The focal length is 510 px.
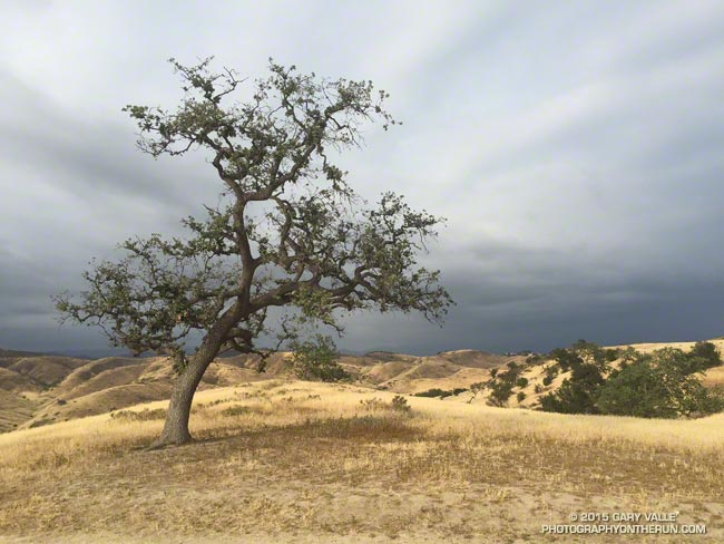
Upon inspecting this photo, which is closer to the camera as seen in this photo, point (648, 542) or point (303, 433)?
point (648, 542)

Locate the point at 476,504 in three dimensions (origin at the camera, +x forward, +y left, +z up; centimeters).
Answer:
(1030, -231, -470)

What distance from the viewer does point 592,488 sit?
11.5 meters

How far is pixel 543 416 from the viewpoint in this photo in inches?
1160

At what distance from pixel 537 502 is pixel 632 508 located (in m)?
1.76

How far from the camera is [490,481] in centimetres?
1220

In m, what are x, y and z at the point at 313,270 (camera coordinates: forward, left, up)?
(20.61, 1.96, 0.07)

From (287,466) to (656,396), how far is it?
33878 millimetres

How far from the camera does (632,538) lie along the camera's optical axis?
28.1ft

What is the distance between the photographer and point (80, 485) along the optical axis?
43.6 ft

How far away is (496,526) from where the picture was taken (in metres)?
9.13

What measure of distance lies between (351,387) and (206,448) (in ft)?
119

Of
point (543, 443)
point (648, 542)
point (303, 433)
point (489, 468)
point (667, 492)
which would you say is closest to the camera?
point (648, 542)

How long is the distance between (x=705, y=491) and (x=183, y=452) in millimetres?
15009

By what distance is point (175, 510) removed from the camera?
1062 cm

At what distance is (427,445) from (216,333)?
357 inches

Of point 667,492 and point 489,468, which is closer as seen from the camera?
point 667,492

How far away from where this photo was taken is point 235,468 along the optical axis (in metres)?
14.3

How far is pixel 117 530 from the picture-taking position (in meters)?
9.67

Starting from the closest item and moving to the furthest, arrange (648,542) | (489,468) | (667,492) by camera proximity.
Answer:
(648,542) → (667,492) → (489,468)

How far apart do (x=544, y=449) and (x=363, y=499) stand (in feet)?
27.1

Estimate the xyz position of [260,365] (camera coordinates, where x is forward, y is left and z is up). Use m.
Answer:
(23.14, 4.63, -4.23)

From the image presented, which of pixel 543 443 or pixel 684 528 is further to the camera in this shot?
pixel 543 443
